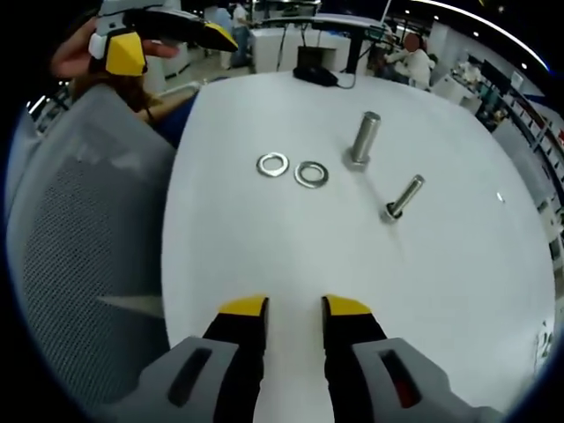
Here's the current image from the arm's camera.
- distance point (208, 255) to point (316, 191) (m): 0.12
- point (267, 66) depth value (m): 1.58
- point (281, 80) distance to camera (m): 0.34
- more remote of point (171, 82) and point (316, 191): point (171, 82)
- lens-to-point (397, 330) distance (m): 0.12
